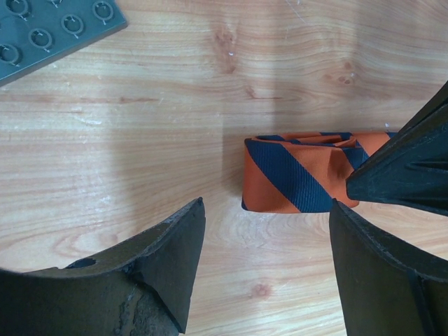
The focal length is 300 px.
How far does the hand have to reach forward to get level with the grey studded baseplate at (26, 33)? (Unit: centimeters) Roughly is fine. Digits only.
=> 6
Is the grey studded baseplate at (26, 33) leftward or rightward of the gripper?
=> left
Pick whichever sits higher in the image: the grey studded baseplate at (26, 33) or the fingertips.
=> the grey studded baseplate at (26, 33)
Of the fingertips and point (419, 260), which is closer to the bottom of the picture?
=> point (419, 260)
